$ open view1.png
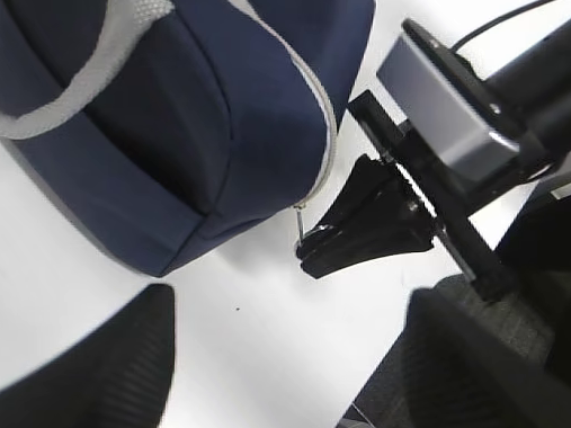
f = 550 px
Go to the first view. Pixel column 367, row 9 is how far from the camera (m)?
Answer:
From the lens, pixel column 367, row 9 is about 0.226 m away.
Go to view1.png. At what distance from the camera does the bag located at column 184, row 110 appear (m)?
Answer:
The bag located at column 184, row 110 lies at roughly 0.202 m from the camera.
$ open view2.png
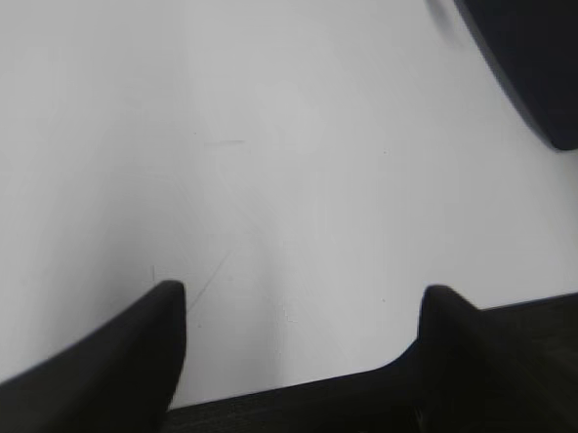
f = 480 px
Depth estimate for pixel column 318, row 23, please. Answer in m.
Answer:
From the lens, pixel column 318, row 23 is about 0.401 m away.
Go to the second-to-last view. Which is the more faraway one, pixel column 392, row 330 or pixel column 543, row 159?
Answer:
Between pixel column 392, row 330 and pixel column 543, row 159, the greater distance from the camera belongs to pixel column 392, row 330.
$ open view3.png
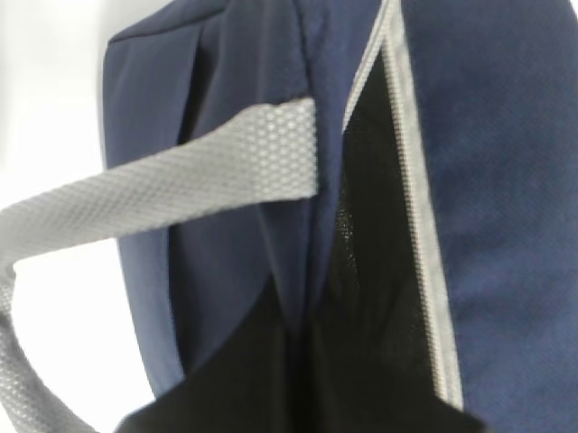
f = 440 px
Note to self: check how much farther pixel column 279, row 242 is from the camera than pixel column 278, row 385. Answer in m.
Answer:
Relative to the camera, pixel column 279, row 242 is deeper than pixel column 278, row 385 by 0.032 m.
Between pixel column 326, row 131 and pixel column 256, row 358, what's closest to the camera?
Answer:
From the camera's viewpoint, the closer of pixel column 326, row 131 and pixel column 256, row 358 is pixel column 256, row 358.
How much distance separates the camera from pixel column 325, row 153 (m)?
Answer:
Measured from the camera, pixel column 325, row 153 is 0.097 m away.
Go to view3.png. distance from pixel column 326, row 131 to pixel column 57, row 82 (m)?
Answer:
The direct distance between pixel column 326, row 131 and pixel column 57, row 82 works out to 0.213 m.
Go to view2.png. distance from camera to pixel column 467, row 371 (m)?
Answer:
Looking through the camera, pixel column 467, row 371 is about 0.092 m away.
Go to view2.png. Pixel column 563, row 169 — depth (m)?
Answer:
The camera sees pixel column 563, row 169 at a depth of 0.361 m.
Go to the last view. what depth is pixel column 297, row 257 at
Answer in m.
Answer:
Measured from the camera, pixel column 297, row 257 is 0.098 m away.
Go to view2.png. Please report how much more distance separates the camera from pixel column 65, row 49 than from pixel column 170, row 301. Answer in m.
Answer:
Along the optical axis, pixel column 65, row 49 lies beyond pixel column 170, row 301 by 0.280 m.
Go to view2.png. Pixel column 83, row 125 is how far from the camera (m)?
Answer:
Seen from the camera, pixel column 83, row 125 lies at a depth of 0.361 m.
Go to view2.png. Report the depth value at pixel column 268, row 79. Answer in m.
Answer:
The camera sees pixel column 268, row 79 at a depth of 0.381 m.
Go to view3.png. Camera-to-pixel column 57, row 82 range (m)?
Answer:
Pixel column 57, row 82 lies at roughly 0.251 m from the camera.
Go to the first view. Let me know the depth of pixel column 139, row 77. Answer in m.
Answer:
Relative to the camera, pixel column 139, row 77 sits at a depth of 0.204 m.
